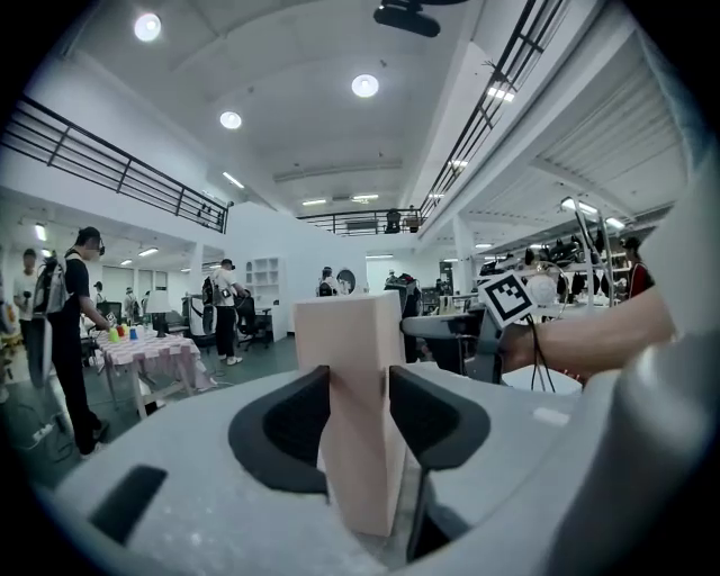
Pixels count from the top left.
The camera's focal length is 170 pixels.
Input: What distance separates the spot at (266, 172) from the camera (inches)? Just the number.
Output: 221.8
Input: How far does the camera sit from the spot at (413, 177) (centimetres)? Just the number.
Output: 539.1
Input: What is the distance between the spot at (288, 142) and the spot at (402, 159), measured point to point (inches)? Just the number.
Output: 159.7
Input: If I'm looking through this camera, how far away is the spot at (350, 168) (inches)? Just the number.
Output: 233.5
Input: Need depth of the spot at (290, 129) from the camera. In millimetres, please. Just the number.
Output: 3830
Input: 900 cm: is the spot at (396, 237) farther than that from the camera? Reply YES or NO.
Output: NO
